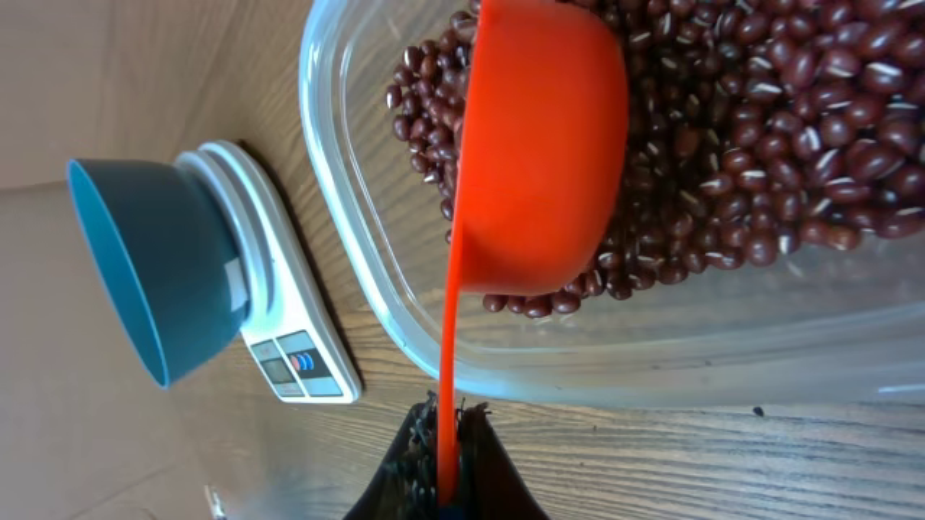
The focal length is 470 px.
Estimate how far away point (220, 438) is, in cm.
76.7
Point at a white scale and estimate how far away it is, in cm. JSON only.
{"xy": [286, 330], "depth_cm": 35.1}
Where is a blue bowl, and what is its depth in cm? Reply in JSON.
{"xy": [159, 236], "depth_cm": 27.4}
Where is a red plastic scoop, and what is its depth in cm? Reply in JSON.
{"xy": [547, 101], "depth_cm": 9.1}
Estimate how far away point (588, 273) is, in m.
0.130
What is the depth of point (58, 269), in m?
0.889
